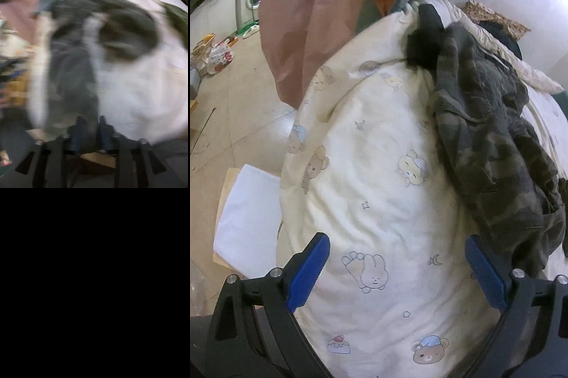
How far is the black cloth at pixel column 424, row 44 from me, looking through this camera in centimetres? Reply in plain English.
About 30.5 cm.
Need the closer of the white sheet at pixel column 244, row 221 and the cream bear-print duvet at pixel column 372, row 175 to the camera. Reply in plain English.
Pretty sure it's the cream bear-print duvet.
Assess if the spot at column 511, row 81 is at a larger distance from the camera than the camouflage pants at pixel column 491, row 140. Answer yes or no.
yes
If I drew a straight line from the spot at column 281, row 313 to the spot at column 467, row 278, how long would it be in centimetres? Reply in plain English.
roughly 25.2 cm
